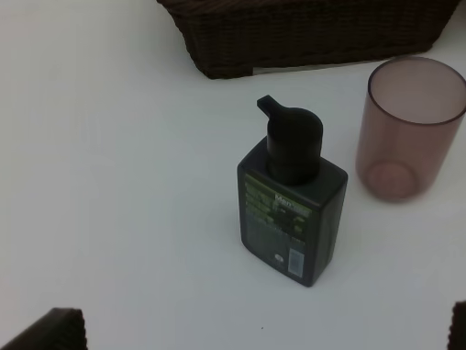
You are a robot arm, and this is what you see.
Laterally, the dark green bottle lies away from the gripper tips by 2.2 centimeters to the right.
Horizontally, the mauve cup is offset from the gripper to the right.
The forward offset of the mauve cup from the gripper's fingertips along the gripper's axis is 24.6 centimeters.
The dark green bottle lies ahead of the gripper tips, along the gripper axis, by 19.6 centimeters.
